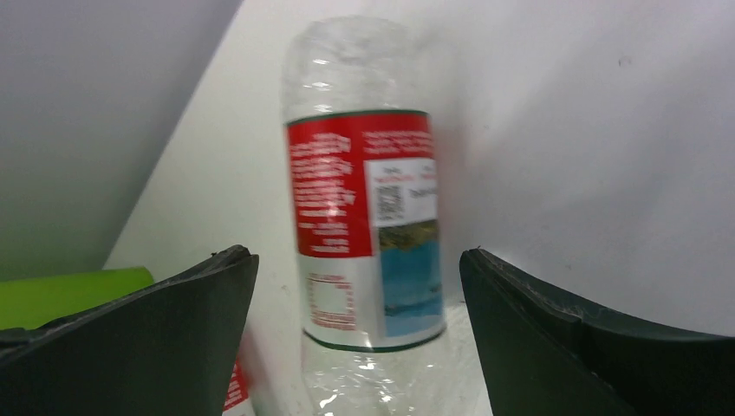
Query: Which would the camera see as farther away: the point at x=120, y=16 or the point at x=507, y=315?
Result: The point at x=120, y=16.
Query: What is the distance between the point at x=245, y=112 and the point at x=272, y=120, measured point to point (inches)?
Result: 1.1 inches.
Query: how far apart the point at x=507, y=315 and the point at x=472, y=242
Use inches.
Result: 2.8 inches.
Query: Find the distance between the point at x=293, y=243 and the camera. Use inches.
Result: 9.2 inches.
